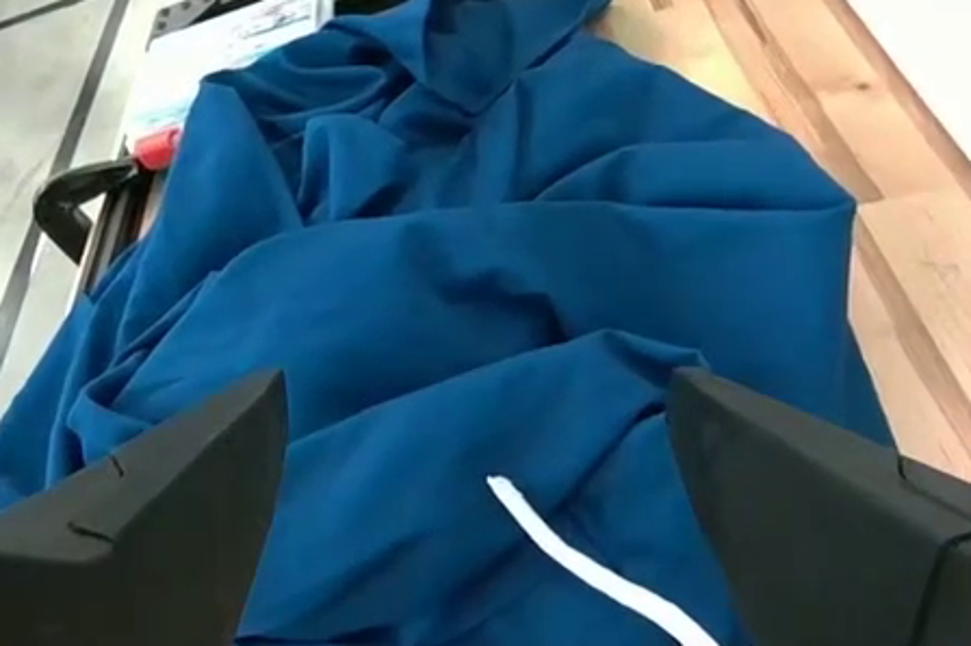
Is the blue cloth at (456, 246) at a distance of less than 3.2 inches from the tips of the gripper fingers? No.
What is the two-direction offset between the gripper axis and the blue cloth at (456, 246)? Right 0.1 inches, then down 1.0 inches.
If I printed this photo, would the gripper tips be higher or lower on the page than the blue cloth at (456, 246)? Lower.
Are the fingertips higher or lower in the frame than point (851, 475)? Higher.
